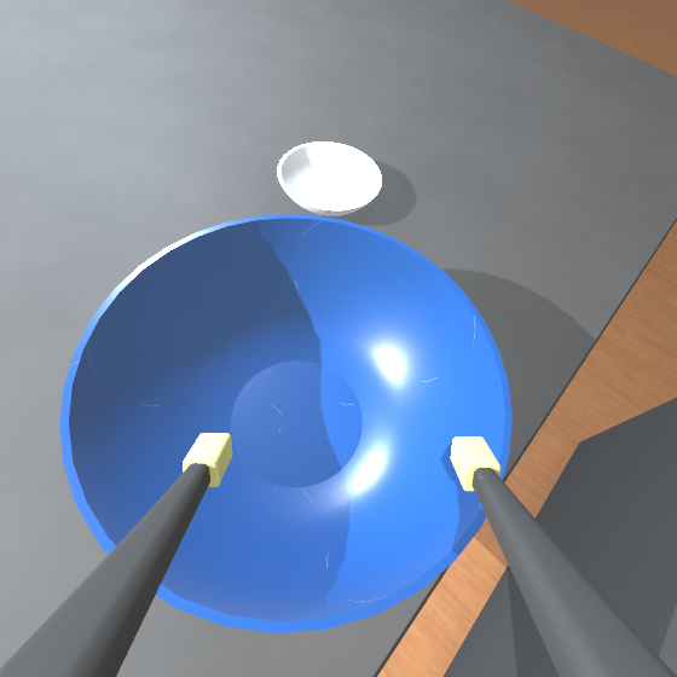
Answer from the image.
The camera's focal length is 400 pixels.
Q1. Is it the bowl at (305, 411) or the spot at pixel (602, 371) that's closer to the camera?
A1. bowl at (305, 411)

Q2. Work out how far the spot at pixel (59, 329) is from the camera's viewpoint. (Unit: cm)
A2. 24.3

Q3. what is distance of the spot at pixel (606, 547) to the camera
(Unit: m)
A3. 0.636

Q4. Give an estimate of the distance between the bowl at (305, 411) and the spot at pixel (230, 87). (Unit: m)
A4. 0.344

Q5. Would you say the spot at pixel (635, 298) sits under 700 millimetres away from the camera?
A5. no

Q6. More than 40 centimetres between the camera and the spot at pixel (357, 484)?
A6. no

